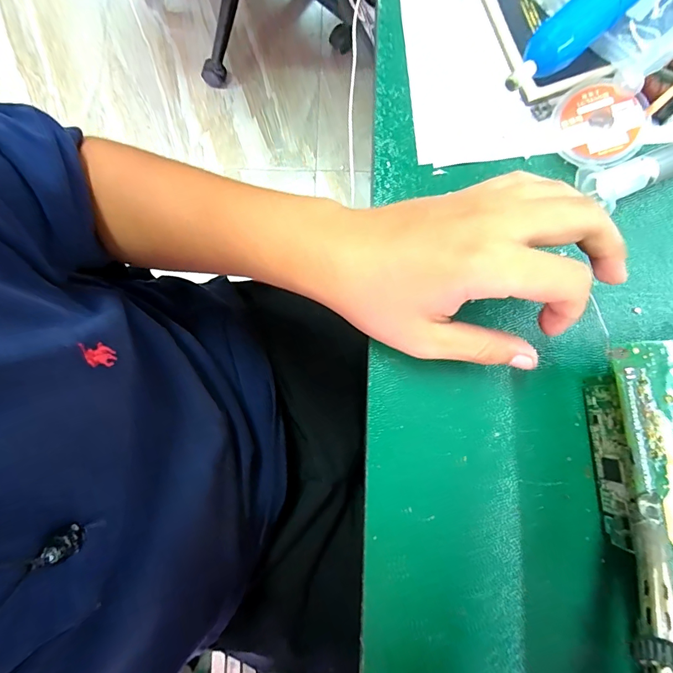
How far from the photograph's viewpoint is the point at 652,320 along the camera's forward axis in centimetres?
23.2

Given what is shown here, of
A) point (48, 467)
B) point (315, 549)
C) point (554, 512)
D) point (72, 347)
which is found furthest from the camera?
point (315, 549)

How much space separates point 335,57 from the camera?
1.10 metres

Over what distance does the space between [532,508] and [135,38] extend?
1420 millimetres

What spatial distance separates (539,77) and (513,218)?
0.377 ft

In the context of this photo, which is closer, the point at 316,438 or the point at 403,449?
the point at 403,449

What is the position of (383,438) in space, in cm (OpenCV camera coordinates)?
(2.8, 6.0, 22.7)

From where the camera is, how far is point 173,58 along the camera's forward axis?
108.1cm

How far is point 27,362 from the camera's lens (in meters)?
0.17

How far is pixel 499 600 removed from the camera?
0.711 feet

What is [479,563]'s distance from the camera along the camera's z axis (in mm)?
219

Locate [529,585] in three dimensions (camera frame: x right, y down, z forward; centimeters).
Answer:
(10.7, 13.9, 21.6)

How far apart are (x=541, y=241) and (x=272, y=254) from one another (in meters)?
0.13

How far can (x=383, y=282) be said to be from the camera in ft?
0.59

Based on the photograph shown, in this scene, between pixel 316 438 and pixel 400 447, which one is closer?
pixel 400 447

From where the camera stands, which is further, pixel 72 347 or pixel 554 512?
pixel 554 512

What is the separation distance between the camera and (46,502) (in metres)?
0.17

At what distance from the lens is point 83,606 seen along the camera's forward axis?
183 millimetres

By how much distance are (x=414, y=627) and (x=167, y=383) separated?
220 millimetres

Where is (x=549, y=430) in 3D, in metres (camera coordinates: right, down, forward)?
(0.123, 0.055, 0.226)

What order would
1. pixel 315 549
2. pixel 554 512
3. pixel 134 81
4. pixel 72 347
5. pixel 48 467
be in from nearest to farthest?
pixel 48 467 → pixel 72 347 → pixel 554 512 → pixel 315 549 → pixel 134 81

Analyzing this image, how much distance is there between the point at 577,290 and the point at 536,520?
0.14m

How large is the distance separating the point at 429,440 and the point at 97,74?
56.42 inches
